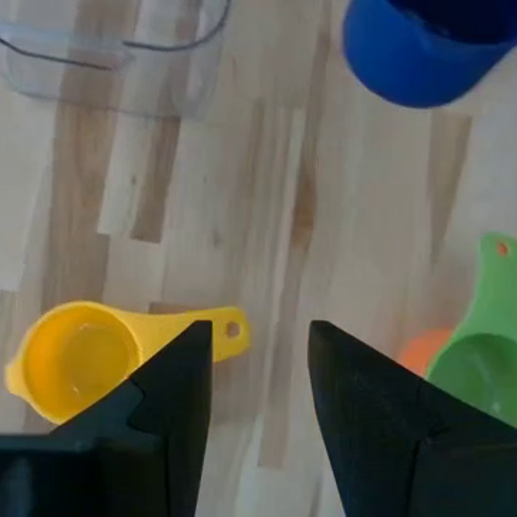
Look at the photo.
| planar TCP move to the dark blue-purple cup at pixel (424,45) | Right by 2.6 in, up by 2.9 in. |
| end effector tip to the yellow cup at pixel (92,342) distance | 8.7 in. |
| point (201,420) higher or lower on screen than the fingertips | Lower. |
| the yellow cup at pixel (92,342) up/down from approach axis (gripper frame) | Down by 3.9 in. |
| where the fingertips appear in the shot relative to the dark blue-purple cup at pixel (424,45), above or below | Below. |
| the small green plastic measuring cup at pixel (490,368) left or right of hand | Right. |
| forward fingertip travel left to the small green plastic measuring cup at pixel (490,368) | 6.4 in. |
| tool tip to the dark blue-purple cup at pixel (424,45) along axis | 3.9 in. |
